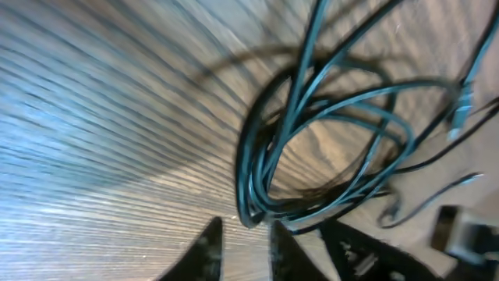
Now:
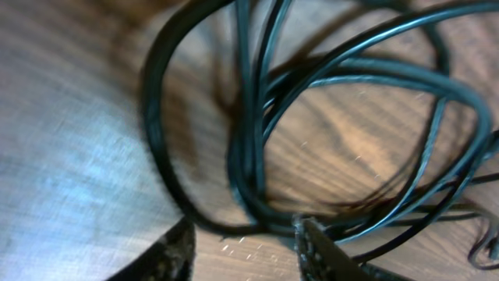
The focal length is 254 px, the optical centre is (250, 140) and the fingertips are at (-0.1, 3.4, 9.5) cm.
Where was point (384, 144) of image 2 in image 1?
[345, 148]
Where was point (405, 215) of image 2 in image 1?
[351, 197]
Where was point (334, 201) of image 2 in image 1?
[303, 188]
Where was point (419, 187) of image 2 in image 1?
[364, 177]
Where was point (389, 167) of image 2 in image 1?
[344, 163]
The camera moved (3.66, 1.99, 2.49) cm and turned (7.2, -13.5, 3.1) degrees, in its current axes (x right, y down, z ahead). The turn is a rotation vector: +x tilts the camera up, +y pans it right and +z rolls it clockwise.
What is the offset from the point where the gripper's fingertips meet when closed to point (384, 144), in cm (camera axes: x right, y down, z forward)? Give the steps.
In image 1: (345, 148)
Lens distortion: small
Corrected for the turn = (345, 148) rotated by (-7.2, 13.5, -3.1) degrees = (424, 176)
Disparity in x = 424 - 384 = 40 px
Pixels from centre = 424 - 250 = 174 px
Depth = (focal length * move right - pixels from centre * move ahead) / disparity = (254 * 3.66 - 174 * 2.49) / 40 = (929.64 - 433.26) / 40 = 496.38 / 40 = 12.4 cm
Right of the camera = (x - centre x) * depth / focal length = (384 - 250) * 12.4 / 254 = 6.5 cm
Down from the camera = (y - centre y) * depth / focal length = (144 - 140) * 12.4 / 254 = 0.2 cm
Offset = (right, down, depth) - fingertips = (6.5, 0.2, 12.4) - (-0.1, 3.4, 9.5) = (6.6, -3.2, 2.9) cm
Would closing now pinch that exact spot? no
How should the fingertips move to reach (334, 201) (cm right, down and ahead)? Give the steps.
In image 1: (303, 188)
Lens distortion: small
Corrected for the turn = (303, 188) rotated by (-7.2, 13.5, -3.1) degrees = (377, 223)
Disparity in x = 377 - 334 = 43 px
Pixels from centre = 377 - 250 = 127 px
Depth = (focal length * move right - pixels from centre * move ahead) / disparity = (254 * 3.66 - 127 * 2.49) / 43 = (929.64 - 316.23) / 43 = 613.41 / 43 = 14.3 cm
Right of the camera = (x - centre x) * depth / focal length = (334 - 250) * 14.3 / 254 = 4.7 cm
Down from the camera = (y - centre y) * depth / focal length = (201 - 140) * 14.3 / 254 = 3.4 cm
Offset = (right, down, depth) - fingertips = (4.7, 3.4, 14.3) - (-0.1, 3.4, 9.5) = (4.8, 0.0, 4.8) cm
Would closing now pinch that exact spot? no
